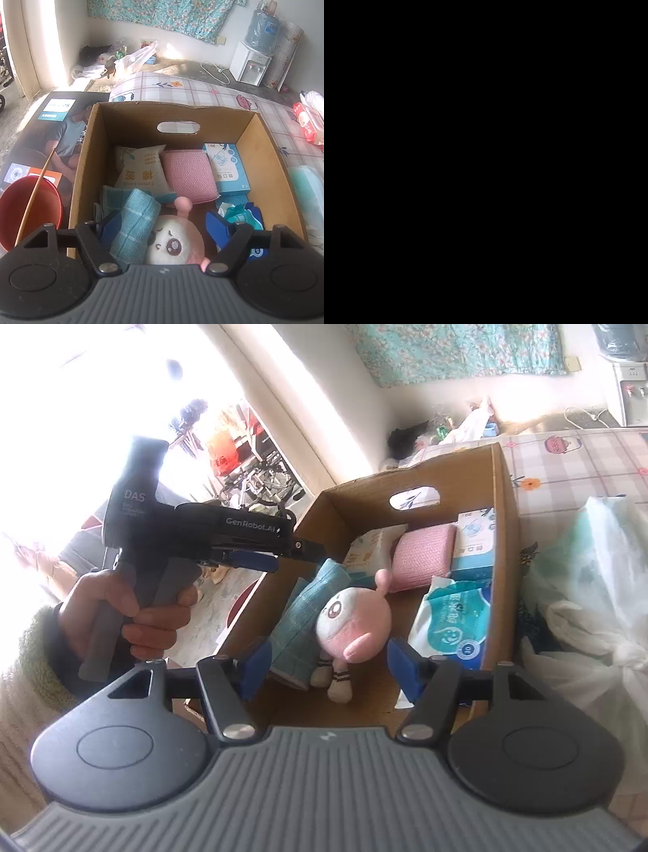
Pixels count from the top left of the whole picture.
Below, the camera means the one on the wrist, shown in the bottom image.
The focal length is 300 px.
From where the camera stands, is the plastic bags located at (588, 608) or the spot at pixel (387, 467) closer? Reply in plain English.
The plastic bags located at (588, 608) is closer to the camera.
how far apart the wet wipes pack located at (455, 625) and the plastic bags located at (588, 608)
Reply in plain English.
Just about 5.2 inches.
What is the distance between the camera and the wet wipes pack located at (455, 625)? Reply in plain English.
Looks like 10.9 inches.
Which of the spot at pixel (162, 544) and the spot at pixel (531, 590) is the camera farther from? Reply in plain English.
The spot at pixel (531, 590), it's more distant.
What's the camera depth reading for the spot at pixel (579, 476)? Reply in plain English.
Looks like 13.8 inches.
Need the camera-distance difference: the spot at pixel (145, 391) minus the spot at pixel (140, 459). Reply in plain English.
Roughly 72.8 inches farther from the camera.
